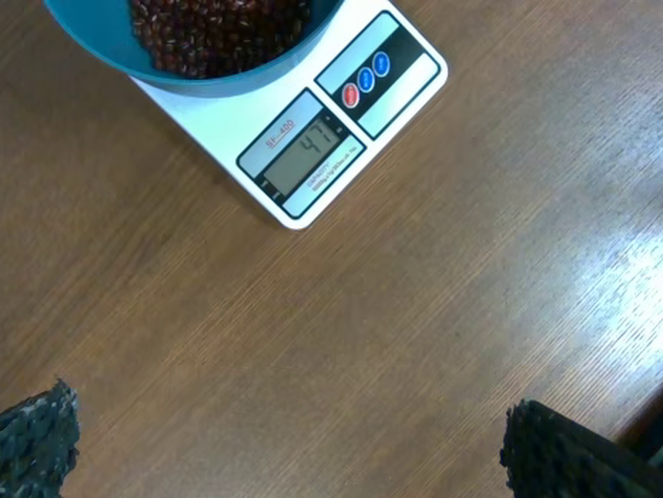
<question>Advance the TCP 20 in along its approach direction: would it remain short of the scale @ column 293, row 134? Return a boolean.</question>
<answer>false</answer>
